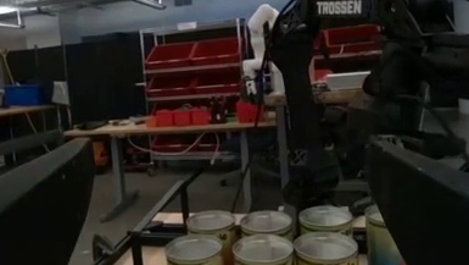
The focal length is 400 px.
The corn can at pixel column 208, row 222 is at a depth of 50.8 centimeters.
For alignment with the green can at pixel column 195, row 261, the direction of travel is left.
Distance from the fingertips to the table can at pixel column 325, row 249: 36.2 centimeters.
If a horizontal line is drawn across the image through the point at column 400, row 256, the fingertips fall above it.
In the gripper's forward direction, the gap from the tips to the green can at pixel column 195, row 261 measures 23.8 centimeters.
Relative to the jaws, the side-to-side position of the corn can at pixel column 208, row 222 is 0.6 centimeters to the left.
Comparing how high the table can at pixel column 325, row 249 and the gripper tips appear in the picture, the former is lower.
